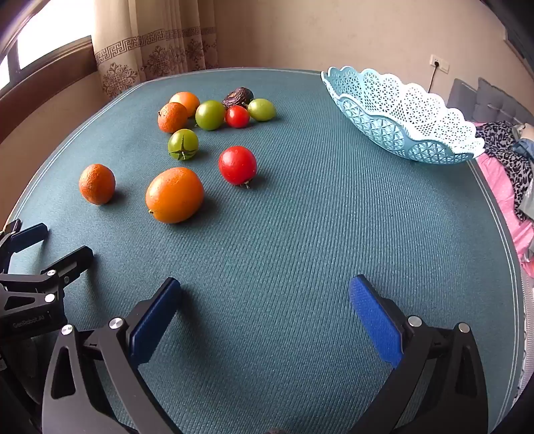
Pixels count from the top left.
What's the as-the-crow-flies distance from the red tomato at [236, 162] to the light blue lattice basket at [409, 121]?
About 271 millimeters.
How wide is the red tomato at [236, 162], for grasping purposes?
About 29 millimeters.
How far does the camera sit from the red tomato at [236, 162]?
About 139 millimeters.
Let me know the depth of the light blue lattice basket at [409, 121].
About 223 millimeters.
